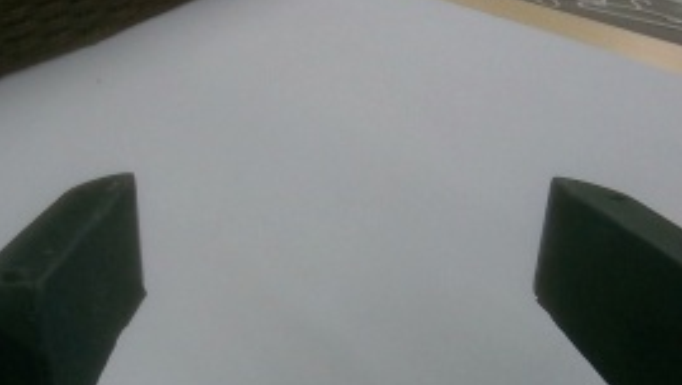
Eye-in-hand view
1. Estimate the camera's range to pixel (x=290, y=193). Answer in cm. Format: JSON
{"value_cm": 28.5}
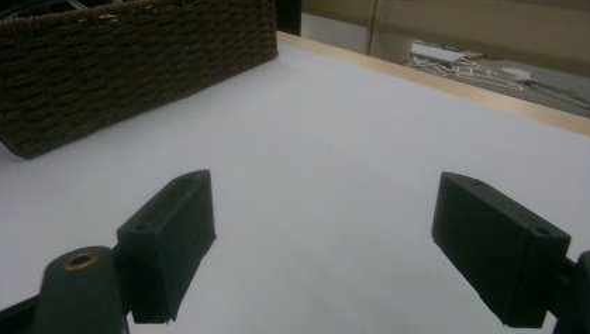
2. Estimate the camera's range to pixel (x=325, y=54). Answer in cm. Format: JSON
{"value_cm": 56.0}
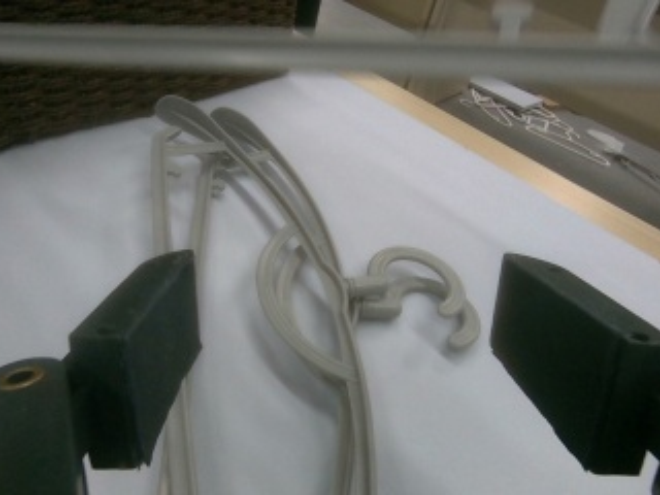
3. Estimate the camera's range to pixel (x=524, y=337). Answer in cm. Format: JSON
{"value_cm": 9.6}
